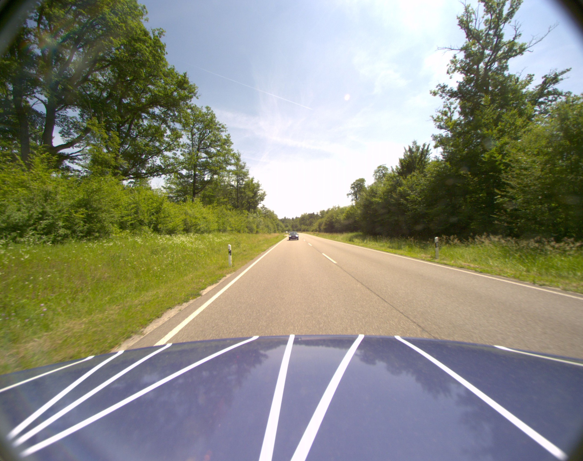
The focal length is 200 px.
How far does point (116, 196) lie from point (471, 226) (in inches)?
942

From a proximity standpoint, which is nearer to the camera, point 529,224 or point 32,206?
point 32,206

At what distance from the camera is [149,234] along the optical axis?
1310cm

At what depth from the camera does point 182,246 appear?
44.3 feet

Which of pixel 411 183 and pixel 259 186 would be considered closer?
pixel 411 183

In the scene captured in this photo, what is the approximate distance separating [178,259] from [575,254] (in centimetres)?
1697

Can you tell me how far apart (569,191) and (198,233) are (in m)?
25.2

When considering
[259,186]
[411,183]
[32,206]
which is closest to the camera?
[32,206]

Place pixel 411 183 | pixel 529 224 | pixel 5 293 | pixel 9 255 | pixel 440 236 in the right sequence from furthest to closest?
pixel 411 183, pixel 440 236, pixel 529 224, pixel 9 255, pixel 5 293

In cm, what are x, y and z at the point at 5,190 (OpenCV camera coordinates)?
(-1045, -154, 745)

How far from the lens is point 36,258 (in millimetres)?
6306

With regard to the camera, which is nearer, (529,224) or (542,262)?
(542,262)

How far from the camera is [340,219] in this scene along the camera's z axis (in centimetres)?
5240

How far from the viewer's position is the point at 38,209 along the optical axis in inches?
304

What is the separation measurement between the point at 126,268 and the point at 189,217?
1279 cm

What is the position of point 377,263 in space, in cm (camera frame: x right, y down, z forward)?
(410, 147, 987)

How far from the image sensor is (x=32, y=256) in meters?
6.09

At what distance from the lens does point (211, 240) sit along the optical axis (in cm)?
1858

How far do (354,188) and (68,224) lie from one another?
72217 millimetres

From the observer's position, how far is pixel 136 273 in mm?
8205

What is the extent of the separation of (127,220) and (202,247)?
15.3 ft

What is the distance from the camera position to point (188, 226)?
18.2 meters

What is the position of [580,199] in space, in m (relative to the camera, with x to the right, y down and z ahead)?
(13.81, -1.57, 9.84)
